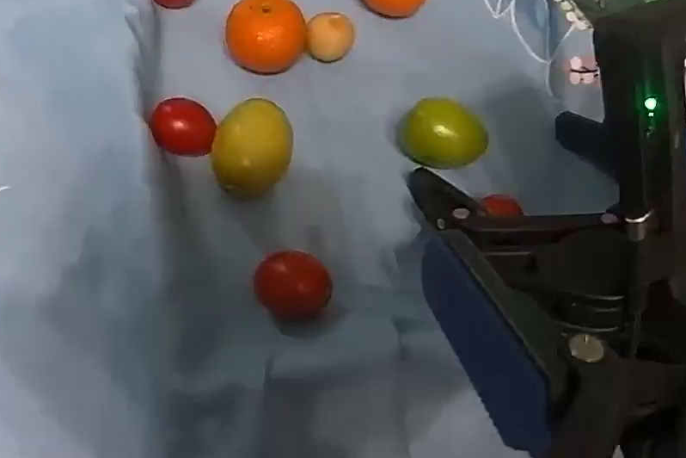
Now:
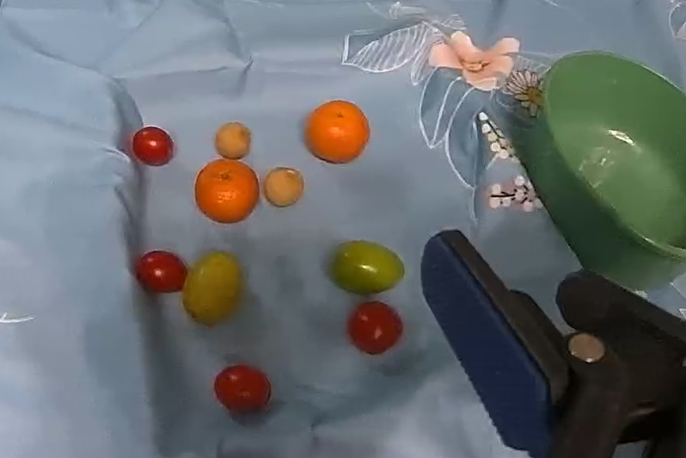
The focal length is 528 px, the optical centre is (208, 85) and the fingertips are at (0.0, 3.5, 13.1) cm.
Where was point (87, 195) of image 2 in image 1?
[91, 30]
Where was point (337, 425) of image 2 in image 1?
[421, 337]
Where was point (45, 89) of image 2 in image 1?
out of view
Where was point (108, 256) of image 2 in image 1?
[115, 101]
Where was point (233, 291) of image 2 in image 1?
[279, 152]
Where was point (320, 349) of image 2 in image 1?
[391, 235]
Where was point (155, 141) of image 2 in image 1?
out of view
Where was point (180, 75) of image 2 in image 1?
out of view
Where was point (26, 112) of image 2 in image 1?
out of view
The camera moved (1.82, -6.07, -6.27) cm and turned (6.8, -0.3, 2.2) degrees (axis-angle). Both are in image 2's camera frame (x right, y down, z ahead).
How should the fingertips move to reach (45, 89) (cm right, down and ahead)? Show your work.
Match in image 1: out of view, so can't triangulate
Estimated depth: about 36.7 cm
Right of the camera: about -11.8 cm
Down from the camera: about 0.3 cm
From the fingertips = (right, down, depth) - fingertips = (-11.8, 0.3, 36.7) - (0.0, 3.5, 13.1) = (-11.8, -3.2, 23.6) cm
If I closed now, would that point be between the fingertips? no
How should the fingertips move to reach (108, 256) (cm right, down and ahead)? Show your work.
Match in image 1: (115, 101)
Lens distortion: too large to triangulate
Estimated depth: about 28.2 cm
Right of the camera: about -5.6 cm
Down from the camera: about 9.6 cm
From the fingertips = (right, down, depth) - fingertips = (-5.6, 9.6, 28.2) - (0.0, 3.5, 13.1) = (-5.6, 6.1, 15.1) cm
If I closed now, would that point be between the fingertips? no
